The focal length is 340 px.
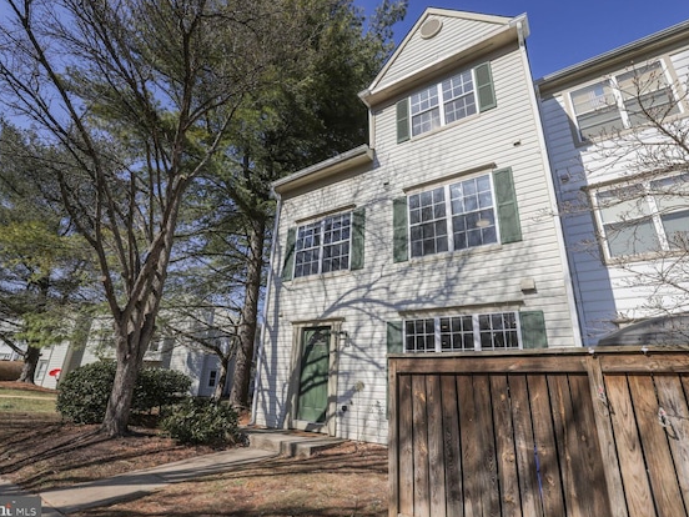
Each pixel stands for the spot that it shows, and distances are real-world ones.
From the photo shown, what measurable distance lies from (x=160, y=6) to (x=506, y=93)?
7.59 metres

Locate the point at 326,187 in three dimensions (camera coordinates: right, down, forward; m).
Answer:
(-0.52, -2.08, 10.03)

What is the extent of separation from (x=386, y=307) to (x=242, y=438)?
416 cm

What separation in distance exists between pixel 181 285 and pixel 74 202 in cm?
391

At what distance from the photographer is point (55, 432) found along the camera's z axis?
715 cm

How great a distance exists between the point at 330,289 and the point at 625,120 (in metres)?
7.47

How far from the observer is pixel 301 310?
30.2 ft

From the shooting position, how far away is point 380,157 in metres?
9.21

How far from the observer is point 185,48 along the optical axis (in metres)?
6.74

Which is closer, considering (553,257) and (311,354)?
(553,257)

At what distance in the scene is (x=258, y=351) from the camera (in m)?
9.67

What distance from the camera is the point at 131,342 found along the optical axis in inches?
280

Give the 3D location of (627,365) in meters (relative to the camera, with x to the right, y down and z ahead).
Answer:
(2.10, 0.79, 2.45)

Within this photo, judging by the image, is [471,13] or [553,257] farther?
[471,13]

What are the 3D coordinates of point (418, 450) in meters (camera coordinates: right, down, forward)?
(0.69, 1.77, 3.10)

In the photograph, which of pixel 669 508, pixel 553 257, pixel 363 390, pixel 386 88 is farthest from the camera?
pixel 386 88

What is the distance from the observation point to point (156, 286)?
302 inches

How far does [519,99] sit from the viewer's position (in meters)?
7.31

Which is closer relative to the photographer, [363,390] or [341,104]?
[363,390]

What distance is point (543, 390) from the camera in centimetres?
270

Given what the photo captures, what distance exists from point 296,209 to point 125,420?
6.64m

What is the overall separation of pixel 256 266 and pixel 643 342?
1049cm

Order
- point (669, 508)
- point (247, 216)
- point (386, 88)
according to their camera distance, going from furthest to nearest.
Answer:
point (247, 216) → point (386, 88) → point (669, 508)
